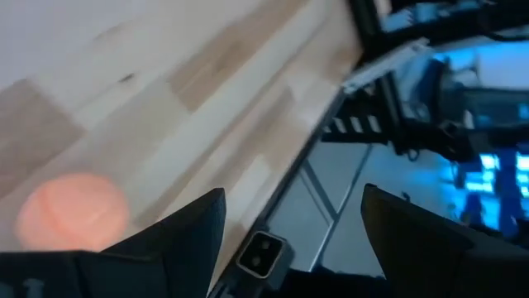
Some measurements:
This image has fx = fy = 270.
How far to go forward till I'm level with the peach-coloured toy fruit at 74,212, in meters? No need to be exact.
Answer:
0.03 m.
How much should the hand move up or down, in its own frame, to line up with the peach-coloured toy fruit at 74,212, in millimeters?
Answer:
Down by 28 mm.
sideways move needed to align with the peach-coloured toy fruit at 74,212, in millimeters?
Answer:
Left by 119 mm.
